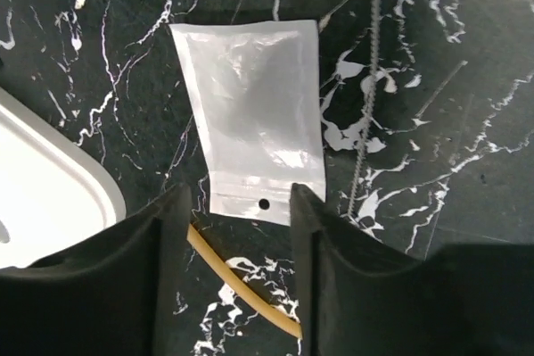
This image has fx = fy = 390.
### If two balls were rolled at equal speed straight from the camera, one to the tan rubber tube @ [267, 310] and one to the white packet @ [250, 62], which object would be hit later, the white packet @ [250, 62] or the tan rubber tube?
the tan rubber tube

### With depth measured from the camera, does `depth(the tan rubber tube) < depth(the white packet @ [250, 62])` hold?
no

